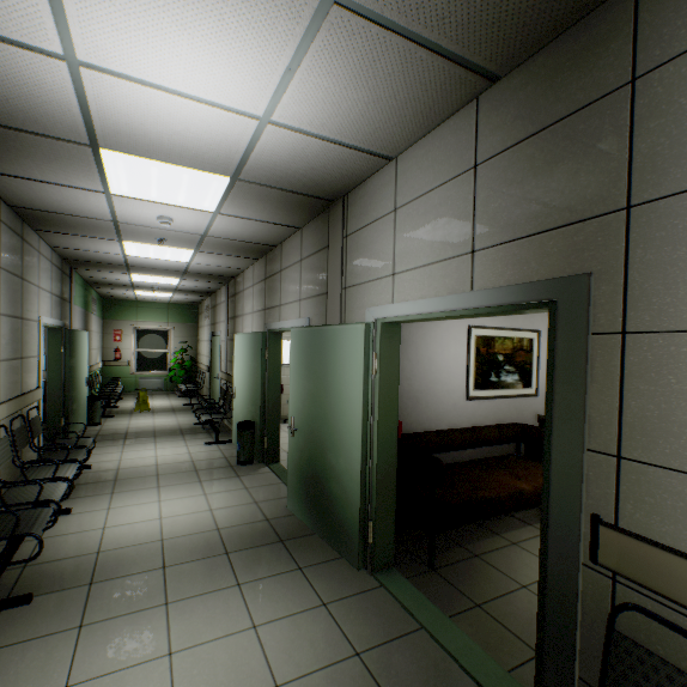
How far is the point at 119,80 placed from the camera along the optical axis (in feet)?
7.24

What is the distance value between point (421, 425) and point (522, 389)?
1.67 m

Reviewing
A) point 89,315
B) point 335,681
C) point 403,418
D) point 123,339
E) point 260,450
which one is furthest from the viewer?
point 123,339

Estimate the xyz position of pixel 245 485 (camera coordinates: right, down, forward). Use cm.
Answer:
(-128, 188, 504)

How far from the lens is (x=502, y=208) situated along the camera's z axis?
203 centimetres

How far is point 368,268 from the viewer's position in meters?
3.29

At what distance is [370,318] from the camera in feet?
10.4

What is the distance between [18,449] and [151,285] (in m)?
6.27

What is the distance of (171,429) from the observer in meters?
8.32

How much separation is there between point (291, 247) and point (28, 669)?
4.42 metres

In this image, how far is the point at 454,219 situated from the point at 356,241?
128 centimetres

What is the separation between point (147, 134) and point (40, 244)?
13.5 ft

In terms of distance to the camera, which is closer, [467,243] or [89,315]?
[467,243]

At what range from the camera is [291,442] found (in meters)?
4.22

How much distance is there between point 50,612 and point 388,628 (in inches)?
90.4

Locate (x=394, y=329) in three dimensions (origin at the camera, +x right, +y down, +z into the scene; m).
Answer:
(0.42, -0.11, 3.12)

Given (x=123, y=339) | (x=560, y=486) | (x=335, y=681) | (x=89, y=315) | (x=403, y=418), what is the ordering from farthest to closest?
1. (x=123, y=339)
2. (x=89, y=315)
3. (x=403, y=418)
4. (x=335, y=681)
5. (x=560, y=486)

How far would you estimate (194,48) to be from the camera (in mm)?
1944

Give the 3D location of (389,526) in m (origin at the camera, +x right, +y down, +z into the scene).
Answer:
(0.39, 1.51, 3.11)

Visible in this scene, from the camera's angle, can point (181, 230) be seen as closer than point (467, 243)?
No

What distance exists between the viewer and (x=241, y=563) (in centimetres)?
322

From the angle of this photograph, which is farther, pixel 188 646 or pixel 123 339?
pixel 123 339

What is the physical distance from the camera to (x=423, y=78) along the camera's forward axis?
6.78 feet
